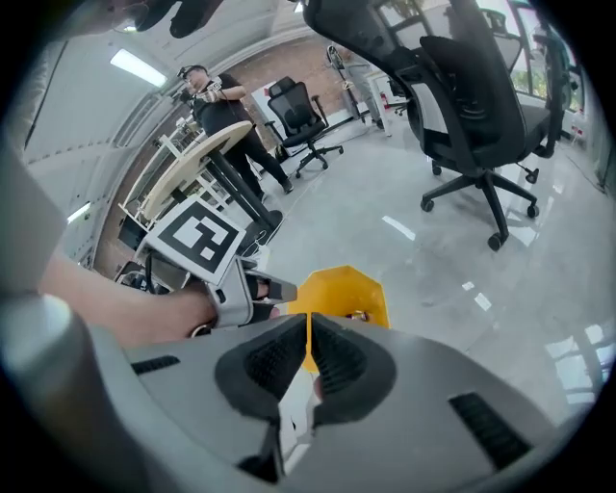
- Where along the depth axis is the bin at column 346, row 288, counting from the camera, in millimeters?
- Looks like 396 mm.
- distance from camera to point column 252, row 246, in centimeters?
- I'd say 118.2 cm.
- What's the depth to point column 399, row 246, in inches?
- 23.1 in or so.
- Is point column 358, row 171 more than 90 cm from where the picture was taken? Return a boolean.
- true
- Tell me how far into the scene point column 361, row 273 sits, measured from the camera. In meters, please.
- Around 0.309 m.
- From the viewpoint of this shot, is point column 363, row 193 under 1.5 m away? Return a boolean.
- true
